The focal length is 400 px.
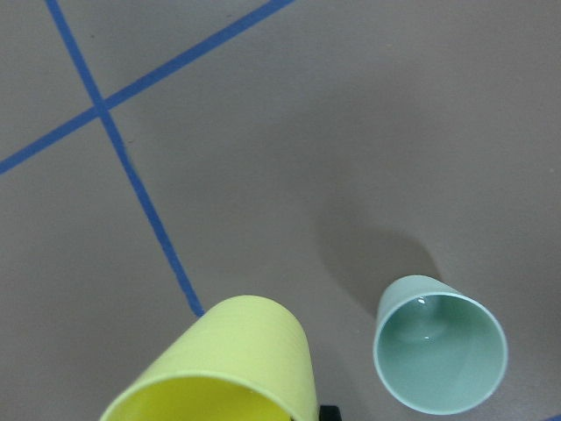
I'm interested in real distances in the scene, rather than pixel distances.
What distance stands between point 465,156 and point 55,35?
14.09 inches

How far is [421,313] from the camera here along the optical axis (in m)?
0.318

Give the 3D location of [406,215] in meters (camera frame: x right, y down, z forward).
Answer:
(0.100, 0.005, 0.323)

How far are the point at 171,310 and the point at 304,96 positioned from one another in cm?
21.6

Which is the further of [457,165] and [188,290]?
[188,290]

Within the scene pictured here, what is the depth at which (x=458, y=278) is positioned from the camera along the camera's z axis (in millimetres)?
322

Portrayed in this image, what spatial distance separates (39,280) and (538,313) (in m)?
0.429

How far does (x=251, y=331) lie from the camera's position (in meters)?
0.141

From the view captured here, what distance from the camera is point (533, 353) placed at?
31.9 centimetres

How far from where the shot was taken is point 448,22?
12.08 inches

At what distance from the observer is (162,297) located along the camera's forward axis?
357 mm

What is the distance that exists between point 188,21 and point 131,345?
286mm

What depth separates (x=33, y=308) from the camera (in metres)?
0.376

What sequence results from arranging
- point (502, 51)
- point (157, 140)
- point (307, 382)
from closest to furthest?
point (307, 382)
point (502, 51)
point (157, 140)

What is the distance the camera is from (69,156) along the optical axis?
358mm

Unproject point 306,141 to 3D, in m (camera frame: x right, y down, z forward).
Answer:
(0.021, -0.055, 0.329)

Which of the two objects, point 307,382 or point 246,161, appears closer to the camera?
point 307,382

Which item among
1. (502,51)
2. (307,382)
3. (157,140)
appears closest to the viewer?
(307,382)

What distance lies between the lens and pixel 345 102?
1.057 feet

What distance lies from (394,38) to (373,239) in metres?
0.158

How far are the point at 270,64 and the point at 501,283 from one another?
0.831 ft

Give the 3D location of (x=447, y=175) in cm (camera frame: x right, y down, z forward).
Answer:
(13.0, -2.6, 31.6)
